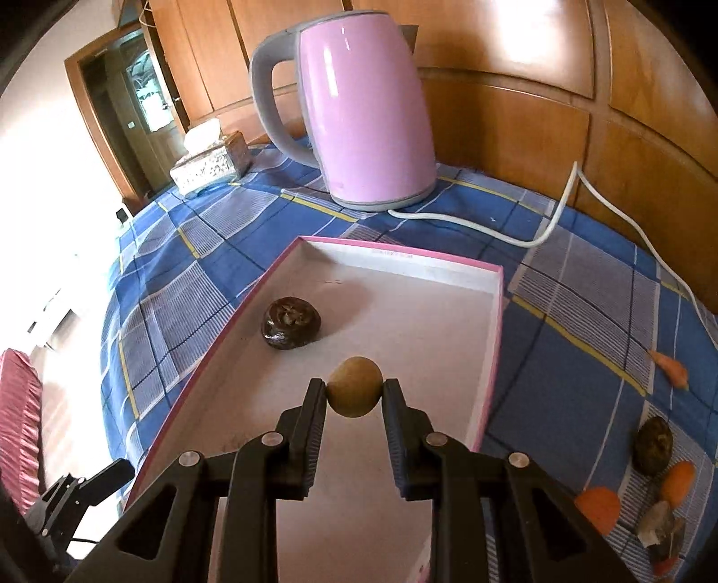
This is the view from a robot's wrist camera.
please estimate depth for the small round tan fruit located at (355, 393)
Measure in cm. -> 11.4 centimeters
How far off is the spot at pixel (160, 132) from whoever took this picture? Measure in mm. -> 2587 millimeters
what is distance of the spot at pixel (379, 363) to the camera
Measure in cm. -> 18.7 centimeters
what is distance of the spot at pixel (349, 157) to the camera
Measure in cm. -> 26.2 centimeters
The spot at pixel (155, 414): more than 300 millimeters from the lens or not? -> no
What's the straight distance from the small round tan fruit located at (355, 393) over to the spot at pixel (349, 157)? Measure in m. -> 0.250 meters
